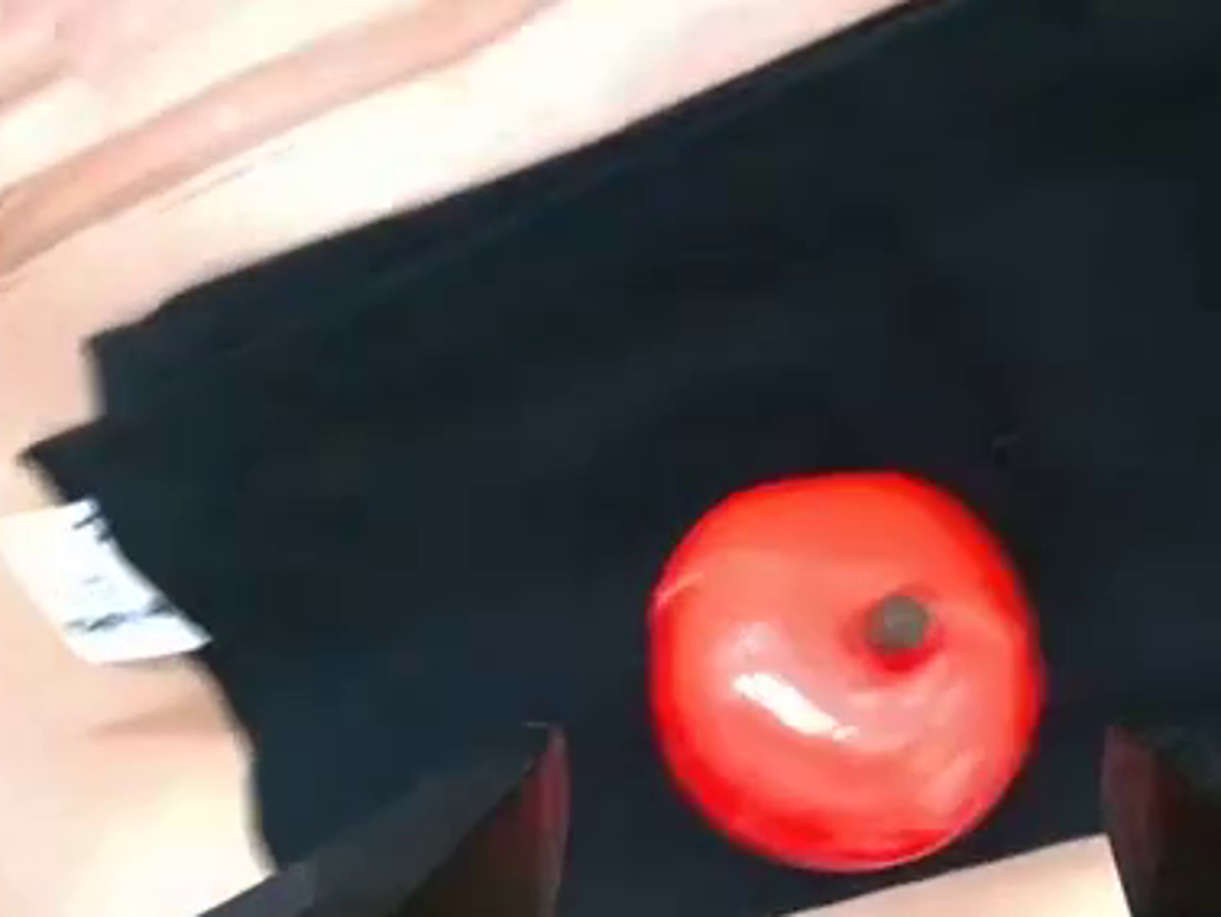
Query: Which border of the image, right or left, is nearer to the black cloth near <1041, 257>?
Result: Right.
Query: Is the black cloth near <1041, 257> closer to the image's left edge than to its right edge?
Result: No.
